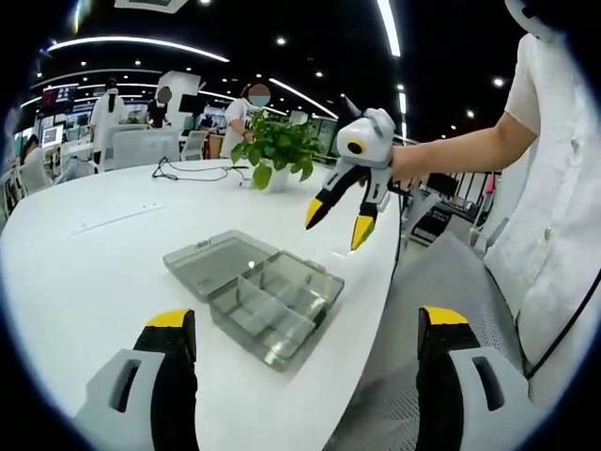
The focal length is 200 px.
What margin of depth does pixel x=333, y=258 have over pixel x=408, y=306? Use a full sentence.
The difference in camera distance, pixel x=333, y=258 minus pixel x=408, y=306, is 153 millimetres.
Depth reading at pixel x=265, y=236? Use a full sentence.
In this image, the depth of pixel x=265, y=236 is roughly 445 millimetres.
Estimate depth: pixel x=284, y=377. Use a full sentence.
The depth of pixel x=284, y=377 is 169 millimetres.
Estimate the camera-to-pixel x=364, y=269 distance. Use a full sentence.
The range from the camera to pixel x=364, y=269 is 415 millimetres.
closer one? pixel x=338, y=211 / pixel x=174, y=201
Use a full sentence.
Depth-wise, of pixel x=338, y=211 and pixel x=174, y=201, the nearer is pixel x=174, y=201.
